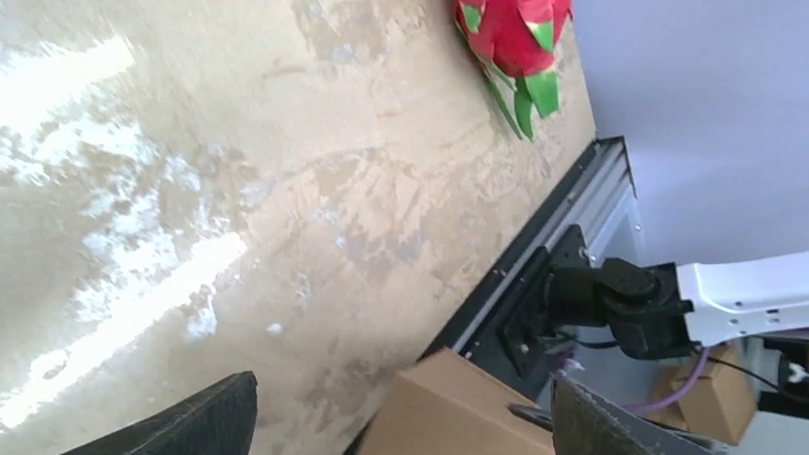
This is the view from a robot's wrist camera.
What about the dragon fruit, within 28 cm of the jaw tips? Return a boolean. false
Operator question: is the box at <445, 450> on the right of the gripper? Return a boolean. true
The box at <445, 450>: how far in front of the fingers, along the direction the hand points? Use centimetres. 1.8
